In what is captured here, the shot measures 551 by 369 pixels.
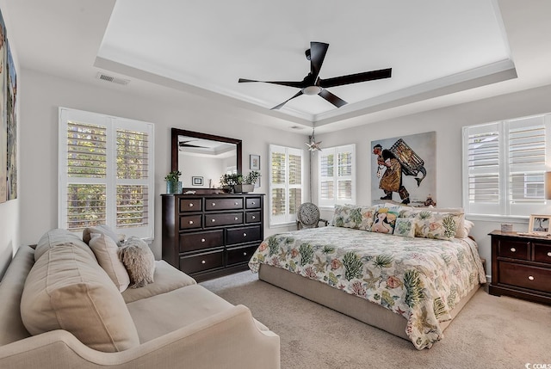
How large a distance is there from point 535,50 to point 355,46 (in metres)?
1.60

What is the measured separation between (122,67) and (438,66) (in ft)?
12.0

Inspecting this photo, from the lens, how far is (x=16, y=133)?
2328 millimetres

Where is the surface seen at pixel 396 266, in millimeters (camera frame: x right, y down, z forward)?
(1074, 726, 2459)

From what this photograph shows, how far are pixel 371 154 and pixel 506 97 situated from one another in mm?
1995

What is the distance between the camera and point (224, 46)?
290 cm

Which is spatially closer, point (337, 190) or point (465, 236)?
point (465, 236)

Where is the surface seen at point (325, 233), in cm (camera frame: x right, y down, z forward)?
(69, 69, 387)

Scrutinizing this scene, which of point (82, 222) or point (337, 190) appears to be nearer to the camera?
point (82, 222)

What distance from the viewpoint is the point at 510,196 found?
361 centimetres

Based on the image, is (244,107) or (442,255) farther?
(244,107)

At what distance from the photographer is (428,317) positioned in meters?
2.19

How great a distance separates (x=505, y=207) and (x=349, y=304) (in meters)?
2.61

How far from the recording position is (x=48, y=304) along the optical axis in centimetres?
91

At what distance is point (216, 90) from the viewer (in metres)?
3.96

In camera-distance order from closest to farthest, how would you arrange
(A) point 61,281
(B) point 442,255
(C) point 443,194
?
(A) point 61,281
(B) point 442,255
(C) point 443,194

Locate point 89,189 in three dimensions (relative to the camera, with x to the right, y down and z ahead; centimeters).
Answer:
(-221, 6, 329)

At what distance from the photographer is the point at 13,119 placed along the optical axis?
202 cm

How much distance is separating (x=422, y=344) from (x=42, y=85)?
4.45 meters

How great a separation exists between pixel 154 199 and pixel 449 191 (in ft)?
14.1

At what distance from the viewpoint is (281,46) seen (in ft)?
9.47

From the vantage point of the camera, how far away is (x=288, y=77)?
12.0 feet

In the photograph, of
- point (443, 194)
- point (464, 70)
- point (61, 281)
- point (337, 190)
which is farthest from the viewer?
point (337, 190)
